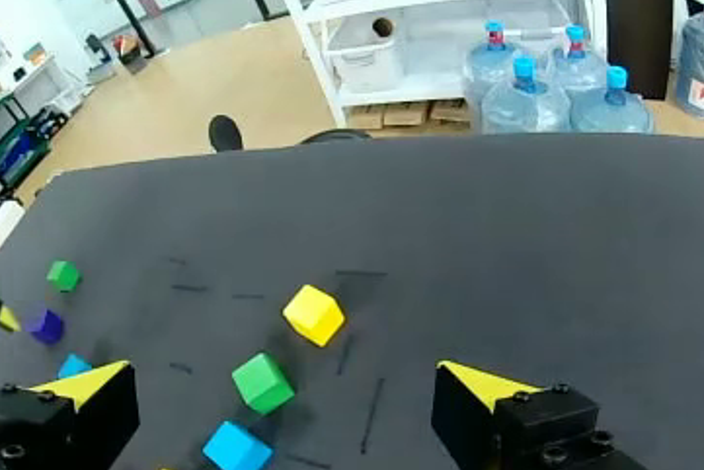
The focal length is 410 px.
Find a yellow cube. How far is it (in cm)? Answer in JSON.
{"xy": [314, 314], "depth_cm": 29.8}
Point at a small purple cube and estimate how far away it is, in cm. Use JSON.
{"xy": [45, 326], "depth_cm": 42.0}
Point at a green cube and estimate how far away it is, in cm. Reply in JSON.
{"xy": [262, 385], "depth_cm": 27.5}
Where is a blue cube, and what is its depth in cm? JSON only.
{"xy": [233, 447], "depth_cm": 24.7}
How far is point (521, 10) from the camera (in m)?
1.385
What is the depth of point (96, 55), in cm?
424.2
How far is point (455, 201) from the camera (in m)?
0.358
